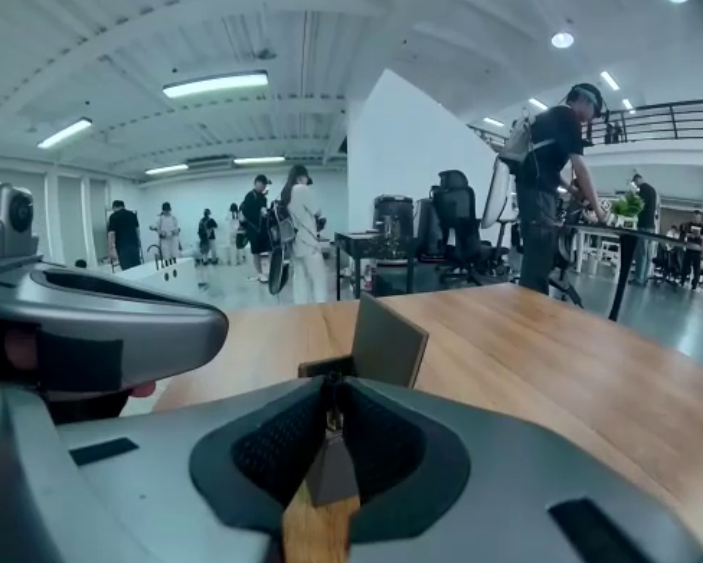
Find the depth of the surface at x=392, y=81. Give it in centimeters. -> 291 cm
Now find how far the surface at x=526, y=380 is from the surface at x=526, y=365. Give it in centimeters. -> 5 cm
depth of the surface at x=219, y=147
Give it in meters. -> 3.57 m
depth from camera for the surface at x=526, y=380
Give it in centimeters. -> 27 cm
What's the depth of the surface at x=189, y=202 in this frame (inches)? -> 154 in
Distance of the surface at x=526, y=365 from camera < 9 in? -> No
